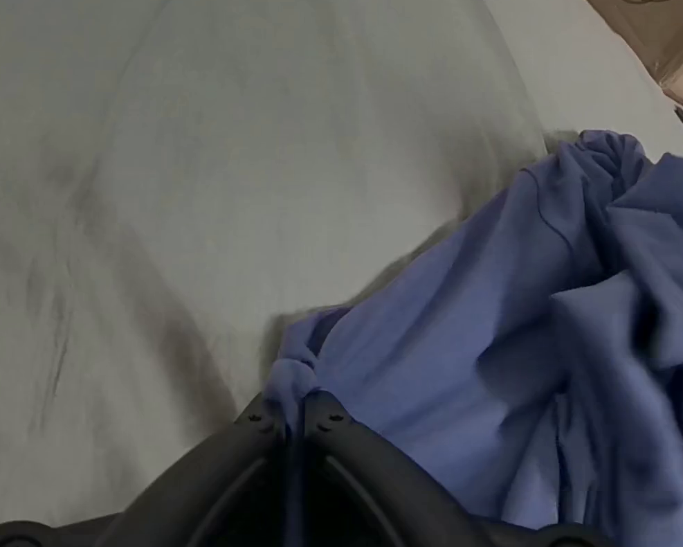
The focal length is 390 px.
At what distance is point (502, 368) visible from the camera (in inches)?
5.75

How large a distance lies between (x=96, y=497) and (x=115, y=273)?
6.8 cm

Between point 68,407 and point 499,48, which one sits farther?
point 499,48

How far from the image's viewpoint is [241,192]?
0.13 metres

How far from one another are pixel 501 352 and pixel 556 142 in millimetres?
143

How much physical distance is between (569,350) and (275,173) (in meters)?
0.13

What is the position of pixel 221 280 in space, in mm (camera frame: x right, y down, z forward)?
(-37, 3, 119)

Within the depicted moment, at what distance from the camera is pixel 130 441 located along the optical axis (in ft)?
0.31

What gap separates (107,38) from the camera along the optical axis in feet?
0.45

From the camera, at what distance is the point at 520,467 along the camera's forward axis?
0.429 feet

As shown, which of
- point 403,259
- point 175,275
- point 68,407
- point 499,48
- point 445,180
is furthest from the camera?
point 499,48

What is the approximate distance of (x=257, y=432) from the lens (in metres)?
0.09

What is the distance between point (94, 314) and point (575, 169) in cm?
22.6

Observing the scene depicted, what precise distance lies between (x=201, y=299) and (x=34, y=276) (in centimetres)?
5.6

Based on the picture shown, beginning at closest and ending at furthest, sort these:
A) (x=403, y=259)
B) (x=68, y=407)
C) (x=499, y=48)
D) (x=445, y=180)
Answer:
(x=68, y=407) → (x=403, y=259) → (x=445, y=180) → (x=499, y=48)

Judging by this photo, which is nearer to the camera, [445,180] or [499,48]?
[445,180]

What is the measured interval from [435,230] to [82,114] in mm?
148

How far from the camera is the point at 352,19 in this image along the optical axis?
0.19 meters

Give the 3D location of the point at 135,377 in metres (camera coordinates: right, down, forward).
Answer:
(-0.058, 0.031, 0.101)

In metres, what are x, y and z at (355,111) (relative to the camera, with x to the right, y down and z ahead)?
(0.007, -0.071, 0.164)

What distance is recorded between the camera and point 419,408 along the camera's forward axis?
0.429 ft

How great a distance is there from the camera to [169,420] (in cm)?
10.0
